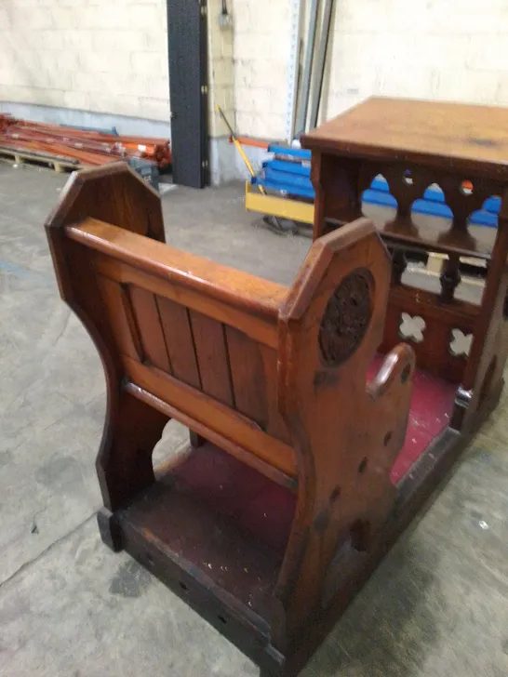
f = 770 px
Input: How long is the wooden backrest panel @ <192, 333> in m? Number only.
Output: 0.68
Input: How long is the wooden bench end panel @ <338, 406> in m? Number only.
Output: 0.81
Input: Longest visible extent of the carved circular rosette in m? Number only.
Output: 0.19
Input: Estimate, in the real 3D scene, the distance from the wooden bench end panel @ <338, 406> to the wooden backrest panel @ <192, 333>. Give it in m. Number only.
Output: 0.34
